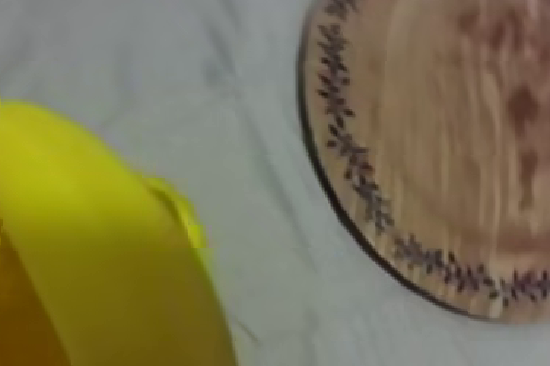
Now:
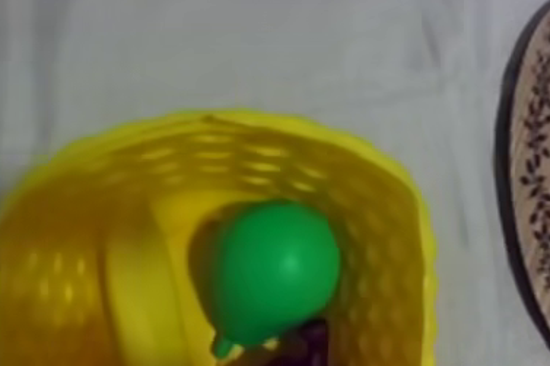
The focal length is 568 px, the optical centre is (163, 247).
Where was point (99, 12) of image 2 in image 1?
out of view
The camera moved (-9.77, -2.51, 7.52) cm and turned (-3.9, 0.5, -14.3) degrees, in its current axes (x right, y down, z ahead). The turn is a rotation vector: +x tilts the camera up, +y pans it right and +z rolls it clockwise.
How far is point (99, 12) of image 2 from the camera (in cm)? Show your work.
Same point in image 1: out of view, so can't triangulate
Depth by eye ≈ 35.0 cm
